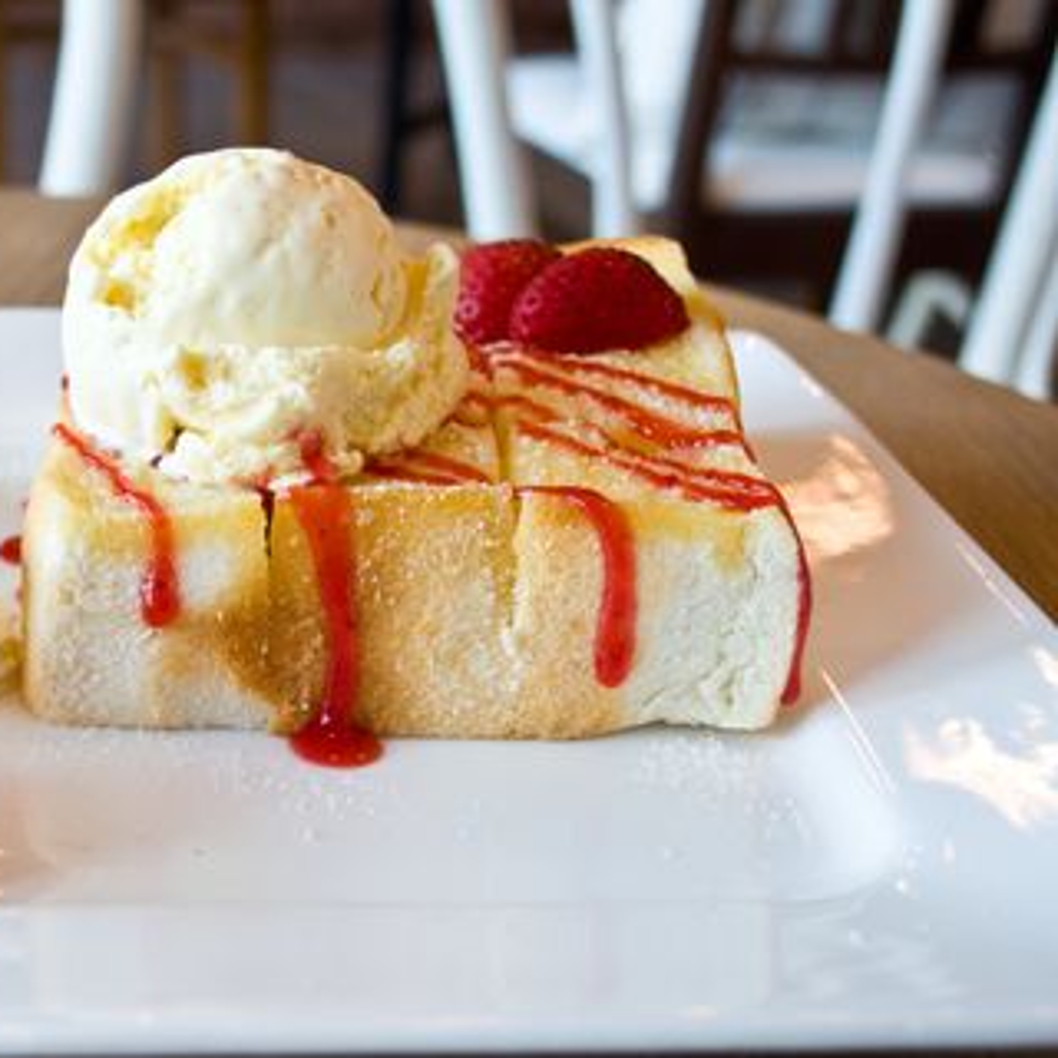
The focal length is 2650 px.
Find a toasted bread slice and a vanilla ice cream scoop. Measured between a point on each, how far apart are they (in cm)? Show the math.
Toasted bread slice: at (454, 563), depth ≈ 37.0 cm
Vanilla ice cream scoop: at (256, 322), depth ≈ 37.3 cm
Difference in the image plane ≈ 4.4 cm
Depth difference = 37.3 - 37.0 = 0.3 cm
Total distance = √(difference in the image plane² + depth difference²) = √(4.4² + 0.3²) = 4.4 cm
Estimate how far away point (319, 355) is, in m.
0.373
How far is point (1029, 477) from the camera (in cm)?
43.0
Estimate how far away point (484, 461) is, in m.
0.382
